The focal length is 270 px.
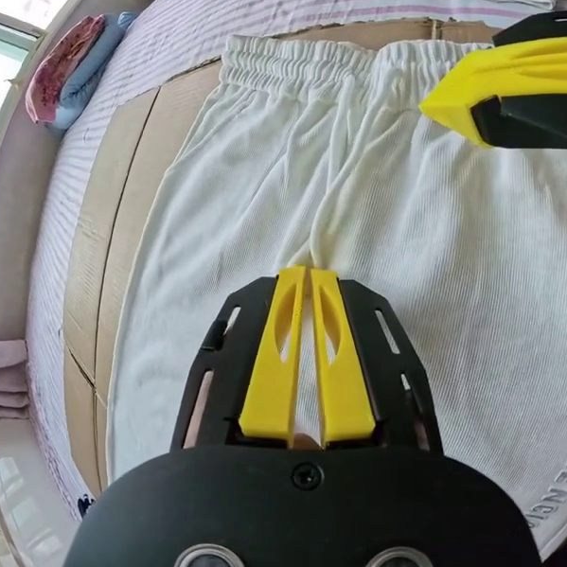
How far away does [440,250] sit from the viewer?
192 millimetres

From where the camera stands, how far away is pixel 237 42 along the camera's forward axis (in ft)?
0.922

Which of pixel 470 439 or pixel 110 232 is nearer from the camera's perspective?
pixel 470 439

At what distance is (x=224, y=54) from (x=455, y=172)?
0.358 m

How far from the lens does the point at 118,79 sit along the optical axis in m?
0.843

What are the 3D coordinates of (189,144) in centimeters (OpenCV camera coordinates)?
(-15.9, -22.9, 39.4)

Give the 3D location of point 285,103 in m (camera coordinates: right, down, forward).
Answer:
(0.000, -0.211, 0.272)

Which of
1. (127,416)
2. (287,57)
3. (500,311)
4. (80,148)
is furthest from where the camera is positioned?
(80,148)

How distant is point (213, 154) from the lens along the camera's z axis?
349 mm

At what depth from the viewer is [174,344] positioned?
1.280 feet

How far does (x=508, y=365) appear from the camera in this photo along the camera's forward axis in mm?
166

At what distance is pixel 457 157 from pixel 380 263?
11.5cm

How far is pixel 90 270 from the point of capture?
2.112ft

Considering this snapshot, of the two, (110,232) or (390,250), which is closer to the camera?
(390,250)

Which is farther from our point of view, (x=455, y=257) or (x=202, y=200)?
(x=202, y=200)

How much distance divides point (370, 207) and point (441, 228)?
2.53 inches

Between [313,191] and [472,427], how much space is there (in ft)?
0.869

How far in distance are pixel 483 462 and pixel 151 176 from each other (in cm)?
67.4

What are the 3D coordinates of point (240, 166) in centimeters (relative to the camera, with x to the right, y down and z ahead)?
(-5.6, -14.9, 31.9)

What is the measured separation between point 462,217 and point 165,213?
428mm

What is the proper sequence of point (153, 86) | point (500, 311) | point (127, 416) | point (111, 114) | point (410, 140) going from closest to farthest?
point (500, 311)
point (410, 140)
point (127, 416)
point (153, 86)
point (111, 114)

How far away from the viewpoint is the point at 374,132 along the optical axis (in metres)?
0.218

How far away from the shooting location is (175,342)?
0.389 meters
